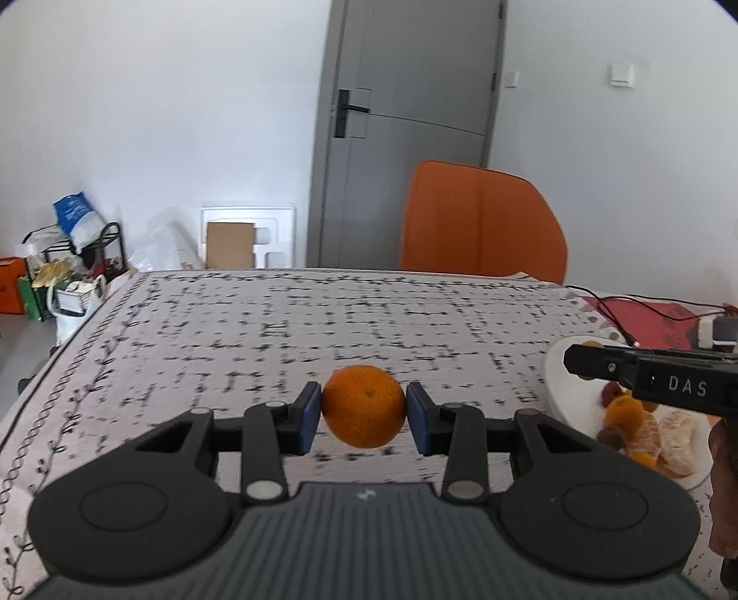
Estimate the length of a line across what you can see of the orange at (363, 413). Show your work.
Real size: about 3.6 cm
Edge pixels: (363, 364), (363, 448)
Size in the image = 448 - 364 = 84 px
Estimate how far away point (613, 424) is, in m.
0.217
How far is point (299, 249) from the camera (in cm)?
167.9
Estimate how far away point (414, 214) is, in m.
0.651
